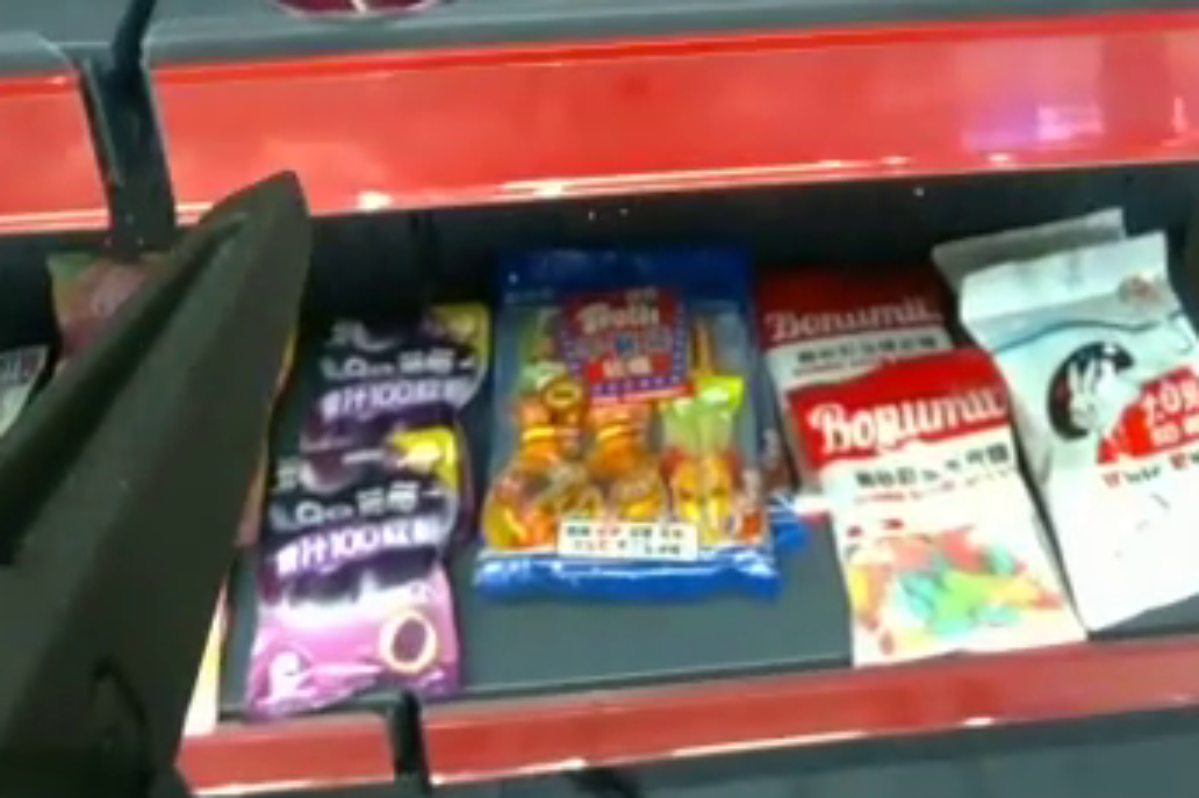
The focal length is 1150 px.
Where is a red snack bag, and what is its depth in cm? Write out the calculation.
Pixel: (956, 587)
Opposite edges: (896, 362), (970, 649)
Apparent size = √((970 - 896)² + (649 - 362)²) = 296 px
Physical size ≈ 16.5 cm
Distance = focal length × physical size / apparent size = 1150 × 16.5 / 296 = 64.1 cm
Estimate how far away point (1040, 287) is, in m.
0.705
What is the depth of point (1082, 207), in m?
0.791
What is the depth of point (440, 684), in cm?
59.3
